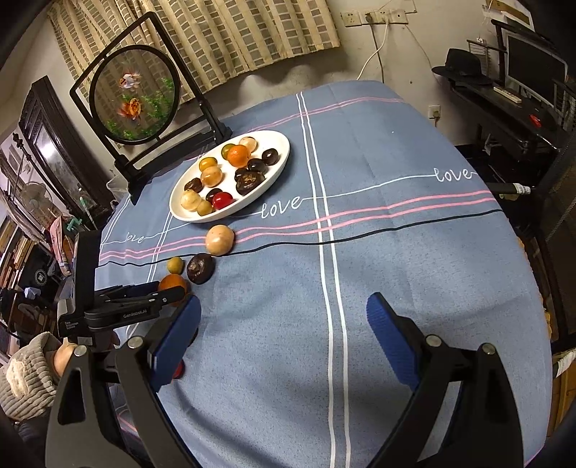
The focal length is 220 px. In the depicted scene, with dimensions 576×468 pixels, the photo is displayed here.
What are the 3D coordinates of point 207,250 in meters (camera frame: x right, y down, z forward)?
(-0.109, 0.021, 0.297)

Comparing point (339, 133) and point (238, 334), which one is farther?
point (339, 133)

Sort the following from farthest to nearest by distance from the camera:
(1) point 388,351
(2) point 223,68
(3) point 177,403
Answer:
(2) point 223,68
(3) point 177,403
(1) point 388,351

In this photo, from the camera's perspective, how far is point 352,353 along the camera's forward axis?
16.7 centimetres

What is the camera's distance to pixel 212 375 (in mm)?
195

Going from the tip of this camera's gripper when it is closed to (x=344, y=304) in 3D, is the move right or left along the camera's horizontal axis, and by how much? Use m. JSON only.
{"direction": "right", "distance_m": 0.055}

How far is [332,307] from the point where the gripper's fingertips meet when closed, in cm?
8.9

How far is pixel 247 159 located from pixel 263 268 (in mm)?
234

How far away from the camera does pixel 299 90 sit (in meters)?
0.973

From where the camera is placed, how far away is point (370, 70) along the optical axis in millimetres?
815

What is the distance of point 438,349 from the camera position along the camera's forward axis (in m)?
0.061

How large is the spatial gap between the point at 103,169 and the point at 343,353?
6.469ft

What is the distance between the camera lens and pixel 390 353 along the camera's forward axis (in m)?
0.078

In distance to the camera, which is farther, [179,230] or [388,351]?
[179,230]

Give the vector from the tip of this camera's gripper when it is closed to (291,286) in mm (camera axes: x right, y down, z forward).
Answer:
(6, 17, 102)

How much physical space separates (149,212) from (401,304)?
539mm

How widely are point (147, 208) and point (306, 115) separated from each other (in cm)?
45.1

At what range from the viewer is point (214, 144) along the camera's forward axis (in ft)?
1.910

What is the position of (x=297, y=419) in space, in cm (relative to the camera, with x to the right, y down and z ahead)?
(1.0, 16.2, 14.4)

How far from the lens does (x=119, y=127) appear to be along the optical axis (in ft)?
1.466

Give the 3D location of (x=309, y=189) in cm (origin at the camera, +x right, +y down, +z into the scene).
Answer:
(3.4, -6.5, 30.9)

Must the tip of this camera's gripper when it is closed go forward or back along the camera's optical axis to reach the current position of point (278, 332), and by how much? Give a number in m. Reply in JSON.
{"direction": "forward", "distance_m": 0.076}

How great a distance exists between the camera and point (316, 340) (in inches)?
7.36

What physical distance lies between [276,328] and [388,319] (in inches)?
5.72

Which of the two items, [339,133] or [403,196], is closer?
[403,196]

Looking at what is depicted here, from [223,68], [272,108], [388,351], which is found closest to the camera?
[388,351]

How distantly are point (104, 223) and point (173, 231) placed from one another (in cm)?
162.9
